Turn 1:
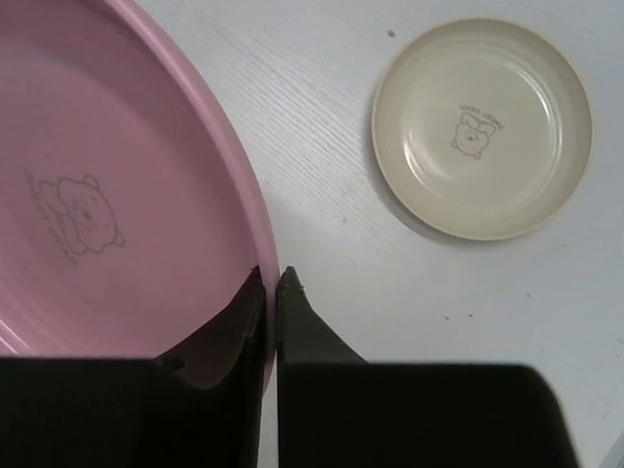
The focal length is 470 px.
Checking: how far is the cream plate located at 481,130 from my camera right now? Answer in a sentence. The distance between the lens and the cream plate located at 481,130 is 437 mm.
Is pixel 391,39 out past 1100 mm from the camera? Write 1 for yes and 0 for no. 0
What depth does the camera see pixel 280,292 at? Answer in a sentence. Along the camera's viewing axis, pixel 280,292 is 122 mm out.
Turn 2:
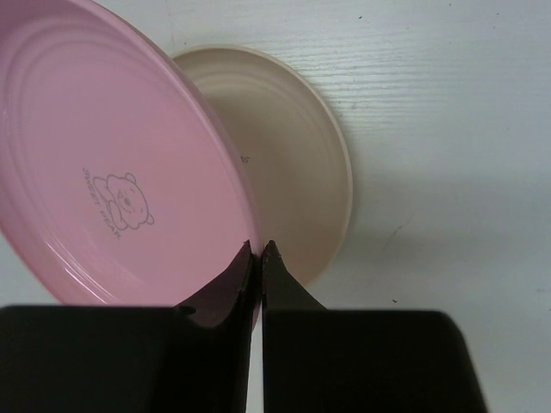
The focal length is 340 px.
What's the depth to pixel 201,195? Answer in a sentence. The camera sees pixel 201,195 at a depth of 160 mm.
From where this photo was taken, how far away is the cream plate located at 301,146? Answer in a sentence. The depth at the cream plate located at 301,146 is 250 mm.
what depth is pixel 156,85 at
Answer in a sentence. Pixel 156,85 lies at roughly 142 mm from the camera.
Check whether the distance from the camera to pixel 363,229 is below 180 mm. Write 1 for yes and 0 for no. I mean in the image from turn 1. 0
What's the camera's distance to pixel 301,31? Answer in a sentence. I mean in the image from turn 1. Relative to the camera, pixel 301,31 sits at a depth of 431 mm.
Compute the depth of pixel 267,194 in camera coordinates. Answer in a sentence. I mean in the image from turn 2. In camera coordinates, pixel 267,194 has a depth of 262 mm.
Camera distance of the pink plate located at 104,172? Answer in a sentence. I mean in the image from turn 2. The pink plate located at 104,172 appears at a camera distance of 183 mm.
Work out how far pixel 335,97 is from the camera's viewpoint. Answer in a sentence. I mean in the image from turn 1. Along the camera's viewing axis, pixel 335,97 is 431 mm out.
